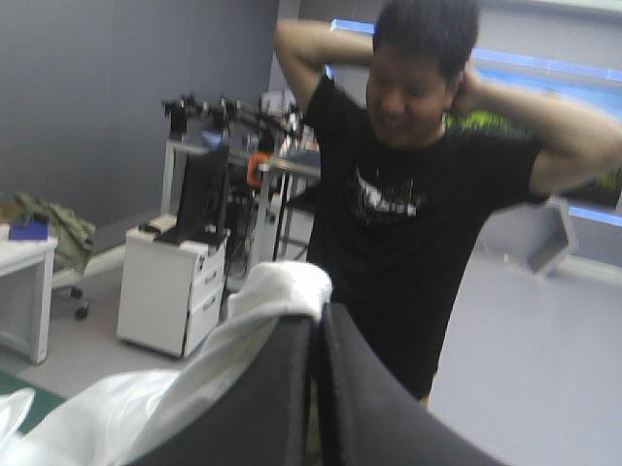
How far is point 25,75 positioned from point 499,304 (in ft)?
12.45

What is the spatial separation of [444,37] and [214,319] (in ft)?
8.10

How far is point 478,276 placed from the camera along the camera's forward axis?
4707mm

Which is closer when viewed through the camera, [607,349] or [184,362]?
[184,362]

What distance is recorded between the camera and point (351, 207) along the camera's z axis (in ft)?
3.18

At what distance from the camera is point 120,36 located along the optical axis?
3333mm

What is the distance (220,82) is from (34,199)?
2475 millimetres

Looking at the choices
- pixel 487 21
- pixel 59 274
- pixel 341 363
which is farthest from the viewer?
pixel 487 21

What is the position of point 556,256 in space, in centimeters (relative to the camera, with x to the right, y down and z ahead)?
(237.3, 45.2, 466.9)

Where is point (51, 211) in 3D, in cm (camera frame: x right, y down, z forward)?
(-141.6, 0.6, 264.8)

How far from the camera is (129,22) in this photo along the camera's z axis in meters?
3.39

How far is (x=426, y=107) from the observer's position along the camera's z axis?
785 mm

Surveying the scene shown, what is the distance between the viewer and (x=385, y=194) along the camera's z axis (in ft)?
3.04

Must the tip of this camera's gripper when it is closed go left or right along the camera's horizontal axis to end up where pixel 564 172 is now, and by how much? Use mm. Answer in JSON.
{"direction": "right", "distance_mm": 404}

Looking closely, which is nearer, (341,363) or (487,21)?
(341,363)

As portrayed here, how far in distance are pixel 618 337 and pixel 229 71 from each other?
13.841 feet

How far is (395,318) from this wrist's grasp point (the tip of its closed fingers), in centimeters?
91.7

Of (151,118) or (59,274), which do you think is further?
(151,118)

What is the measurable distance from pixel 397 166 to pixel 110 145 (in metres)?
3.04

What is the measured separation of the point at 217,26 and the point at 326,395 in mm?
4850

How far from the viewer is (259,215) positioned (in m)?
3.31

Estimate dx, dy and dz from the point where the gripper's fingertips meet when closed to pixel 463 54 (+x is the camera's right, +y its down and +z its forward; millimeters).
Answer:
(232, -270, 616)

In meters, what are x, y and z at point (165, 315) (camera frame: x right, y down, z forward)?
(-0.760, 0.553, 2.536)

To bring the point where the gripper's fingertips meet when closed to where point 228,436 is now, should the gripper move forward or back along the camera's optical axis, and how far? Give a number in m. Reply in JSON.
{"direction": "back", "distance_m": 0.057}

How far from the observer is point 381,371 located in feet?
0.28

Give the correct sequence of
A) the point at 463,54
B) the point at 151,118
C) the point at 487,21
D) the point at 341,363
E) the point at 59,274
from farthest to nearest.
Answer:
1. the point at 487,21
2. the point at 151,118
3. the point at 59,274
4. the point at 463,54
5. the point at 341,363

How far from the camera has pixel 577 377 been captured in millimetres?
3114
